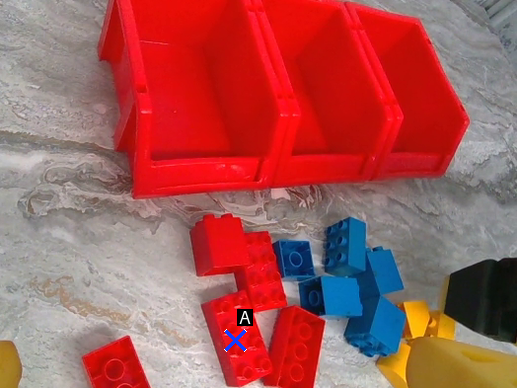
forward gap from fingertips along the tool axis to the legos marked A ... 5.8 in
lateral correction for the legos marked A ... 0.7 in right
